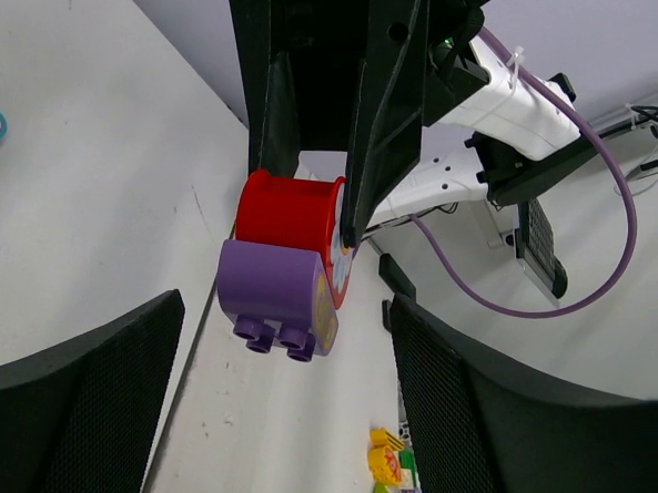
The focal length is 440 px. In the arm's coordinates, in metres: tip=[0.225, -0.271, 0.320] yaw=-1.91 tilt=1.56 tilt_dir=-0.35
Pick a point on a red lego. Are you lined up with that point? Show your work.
Red lego: at (284, 212)
Going straight down, the gripper lands at: (284, 300)
Offset right in the picture ≈ -0.018 m
Offset up in the picture ≈ 0.019 m
Picture right, in the arm's axes = (cos(yaw), sin(yaw)) = (cos(-1.91), sin(-1.91)) = (-0.333, -0.943)
Picture up, in the arm's axes = (-sin(yaw), cos(yaw)) = (0.943, -0.333)
Move = offset right * picture right + offset up * picture up = -0.018 * (-0.333, -0.943) + 0.019 * (0.943, -0.333) = (0.024, 0.011) m
Target = tip + move = (0.225, -0.271) + (0.024, 0.011) = (0.249, -0.260) m
Distance to move = sqrt(0.024^2 + 0.011^2) = 0.026 m
Lined up (within 0.02 m)? 0.026 >= 0.02, so no
